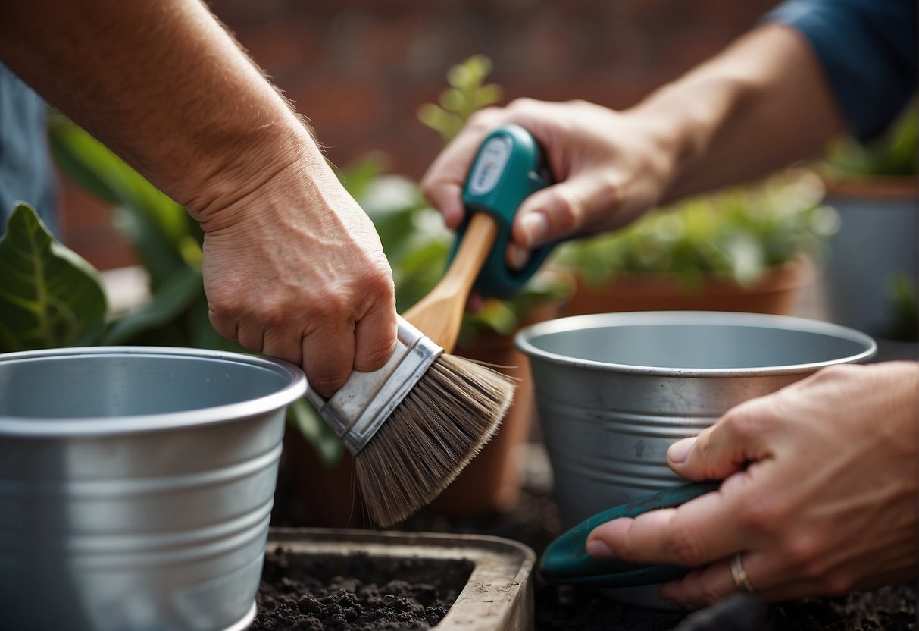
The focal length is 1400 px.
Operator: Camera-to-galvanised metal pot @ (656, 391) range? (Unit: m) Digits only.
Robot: 0.643
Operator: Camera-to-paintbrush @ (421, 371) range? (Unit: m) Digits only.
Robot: 0.627
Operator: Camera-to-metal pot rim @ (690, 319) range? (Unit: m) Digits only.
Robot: 0.776
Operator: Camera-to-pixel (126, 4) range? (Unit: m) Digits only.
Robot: 0.548
